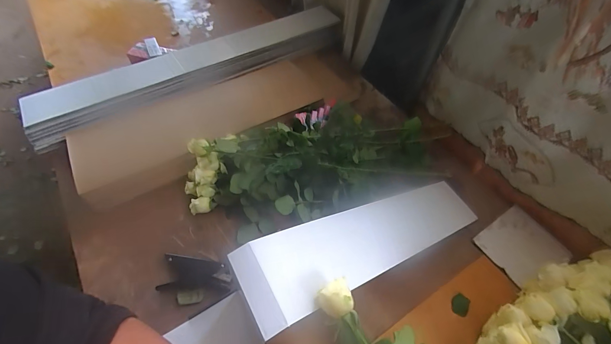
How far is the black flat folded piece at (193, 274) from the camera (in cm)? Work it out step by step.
Opposite edges: (155, 287), (230, 286)
Real size ≈ 15.3 cm
Size in the image = √((230 − 155)² + (287 − 286)²) = 75 px
Focal length ≈ 300 px
Depth = focal length × real size ÷ size in the image = 300 × 15.3 ÷ 75 = 61.2 cm
